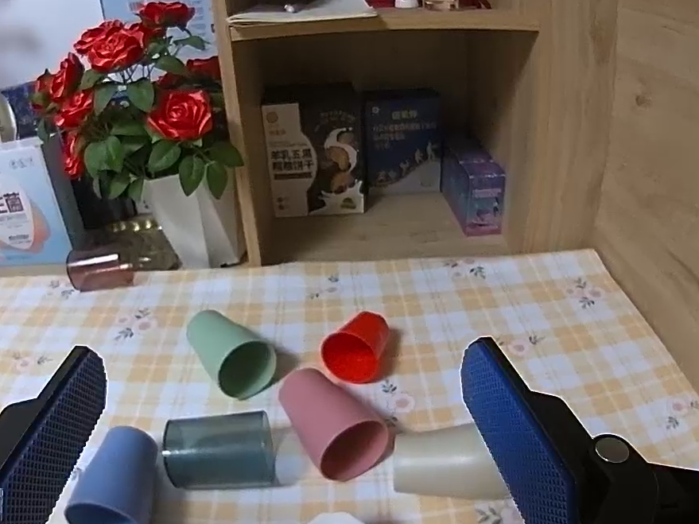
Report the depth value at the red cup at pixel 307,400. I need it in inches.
16.7

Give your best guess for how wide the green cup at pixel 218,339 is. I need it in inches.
2.5

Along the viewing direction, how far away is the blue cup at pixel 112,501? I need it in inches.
12.7

